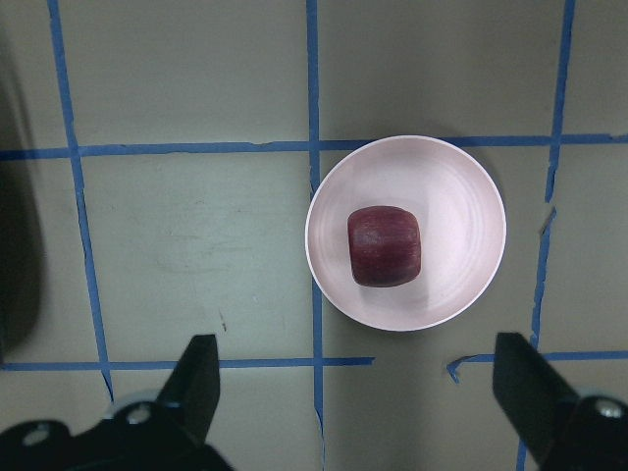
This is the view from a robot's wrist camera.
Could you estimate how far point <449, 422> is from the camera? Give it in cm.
About 53.1 centimeters.
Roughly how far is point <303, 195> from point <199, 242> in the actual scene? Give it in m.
About 0.120 meters.
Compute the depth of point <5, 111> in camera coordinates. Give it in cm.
About 44.5 centimeters.
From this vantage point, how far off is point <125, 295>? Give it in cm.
About 49.3 centimeters.
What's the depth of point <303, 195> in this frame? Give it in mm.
About 468 millimeters.
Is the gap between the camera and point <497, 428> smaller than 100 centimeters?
Yes.
